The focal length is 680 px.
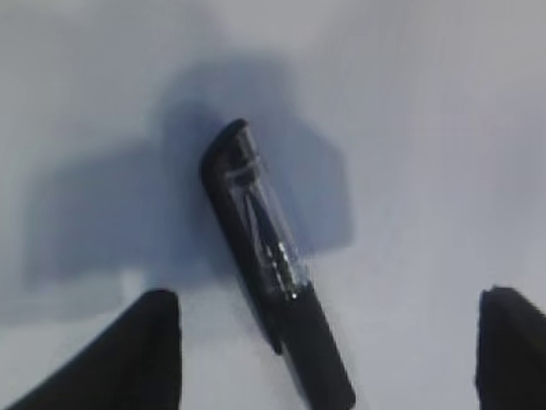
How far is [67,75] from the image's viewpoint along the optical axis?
12.9 centimetres

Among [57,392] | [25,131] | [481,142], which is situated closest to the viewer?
[57,392]

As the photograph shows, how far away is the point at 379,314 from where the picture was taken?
15.6 cm

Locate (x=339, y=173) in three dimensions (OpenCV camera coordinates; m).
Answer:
(0.014, -0.007, 0.147)

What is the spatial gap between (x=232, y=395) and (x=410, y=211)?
2.18 inches

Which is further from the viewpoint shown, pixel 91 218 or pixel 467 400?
pixel 467 400

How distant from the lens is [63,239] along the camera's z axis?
134 mm

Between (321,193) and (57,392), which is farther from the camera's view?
(321,193)

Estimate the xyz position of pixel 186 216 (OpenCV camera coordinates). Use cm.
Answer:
(-1.7, 0.2, 14.0)

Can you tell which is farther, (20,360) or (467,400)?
(467,400)

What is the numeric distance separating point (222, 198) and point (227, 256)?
0.01m

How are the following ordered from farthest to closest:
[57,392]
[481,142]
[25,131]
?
1. [481,142]
2. [25,131]
3. [57,392]

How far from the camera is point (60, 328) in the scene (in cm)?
13.7

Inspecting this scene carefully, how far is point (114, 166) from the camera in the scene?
13.4 centimetres

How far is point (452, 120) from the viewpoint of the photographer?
15.2cm

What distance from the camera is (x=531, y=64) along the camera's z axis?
0.15m

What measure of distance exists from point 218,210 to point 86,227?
0.99 inches

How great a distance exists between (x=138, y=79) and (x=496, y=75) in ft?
0.26

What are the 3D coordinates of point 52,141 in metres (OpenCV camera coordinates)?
(-0.041, -0.012, 0.130)

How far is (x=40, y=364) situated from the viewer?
0.452 feet

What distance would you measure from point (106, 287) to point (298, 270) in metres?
0.04

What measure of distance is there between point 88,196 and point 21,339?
30 millimetres

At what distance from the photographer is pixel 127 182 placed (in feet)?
0.44
